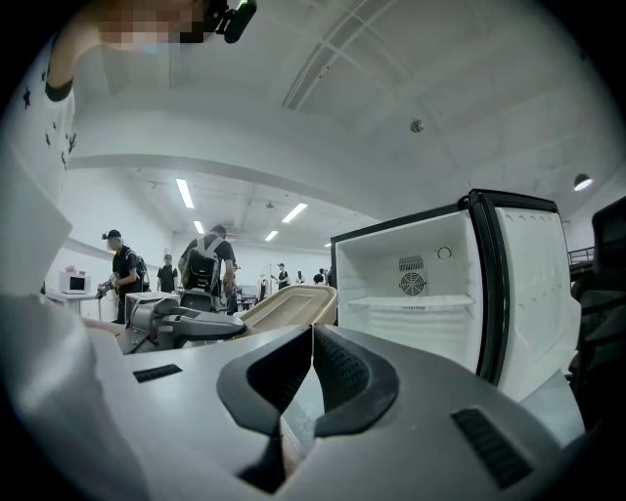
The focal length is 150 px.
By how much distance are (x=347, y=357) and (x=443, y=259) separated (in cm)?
52.1

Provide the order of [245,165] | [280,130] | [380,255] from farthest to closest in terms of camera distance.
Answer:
[280,130]
[245,165]
[380,255]

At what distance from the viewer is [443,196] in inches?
97.39

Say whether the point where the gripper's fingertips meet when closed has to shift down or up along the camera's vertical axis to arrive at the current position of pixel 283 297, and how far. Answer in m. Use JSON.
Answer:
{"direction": "down", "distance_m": 0.026}

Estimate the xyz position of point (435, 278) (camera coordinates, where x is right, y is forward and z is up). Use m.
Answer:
(0.402, 0.405, -0.093)

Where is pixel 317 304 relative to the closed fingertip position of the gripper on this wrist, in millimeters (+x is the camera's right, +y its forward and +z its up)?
(12, 103, -27)

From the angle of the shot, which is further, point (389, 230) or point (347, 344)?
point (389, 230)

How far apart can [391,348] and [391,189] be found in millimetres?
2801

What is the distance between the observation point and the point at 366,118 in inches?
68.80

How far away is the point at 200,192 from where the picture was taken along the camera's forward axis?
2.75m

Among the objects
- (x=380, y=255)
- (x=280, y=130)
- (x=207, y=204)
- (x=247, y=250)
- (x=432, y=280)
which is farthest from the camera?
(x=247, y=250)

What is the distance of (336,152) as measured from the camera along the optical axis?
182.3cm

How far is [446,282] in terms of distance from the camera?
377 millimetres

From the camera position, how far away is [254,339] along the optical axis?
7.9cm

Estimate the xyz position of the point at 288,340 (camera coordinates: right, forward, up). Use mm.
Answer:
(-16, 82, -55)

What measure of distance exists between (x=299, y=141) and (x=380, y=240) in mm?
1789

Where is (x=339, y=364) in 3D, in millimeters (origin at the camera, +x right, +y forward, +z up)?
(15, 73, -66)

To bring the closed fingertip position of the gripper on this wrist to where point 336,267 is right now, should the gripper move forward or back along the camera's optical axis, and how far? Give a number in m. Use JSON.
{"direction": "forward", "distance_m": 0.362}

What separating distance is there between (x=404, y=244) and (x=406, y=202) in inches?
104.49

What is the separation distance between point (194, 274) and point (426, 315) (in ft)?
4.99

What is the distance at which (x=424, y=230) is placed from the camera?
1.067ft

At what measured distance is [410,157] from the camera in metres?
1.88

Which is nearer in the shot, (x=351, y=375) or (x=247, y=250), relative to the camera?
(x=351, y=375)

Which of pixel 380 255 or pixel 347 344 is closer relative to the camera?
pixel 347 344

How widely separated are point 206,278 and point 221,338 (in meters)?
1.22

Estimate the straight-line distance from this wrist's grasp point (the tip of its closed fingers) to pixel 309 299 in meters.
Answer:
0.12

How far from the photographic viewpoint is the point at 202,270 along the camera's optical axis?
1063mm
